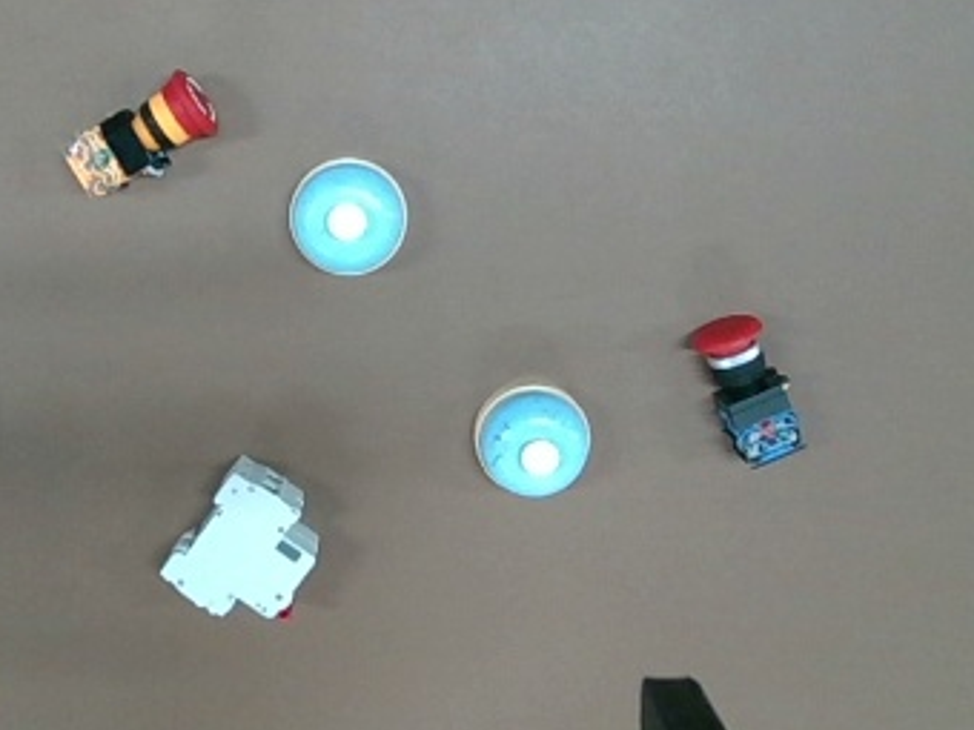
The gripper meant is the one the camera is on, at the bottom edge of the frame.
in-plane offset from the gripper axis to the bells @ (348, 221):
left by 1cm, up by 5cm
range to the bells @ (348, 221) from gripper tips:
42cm
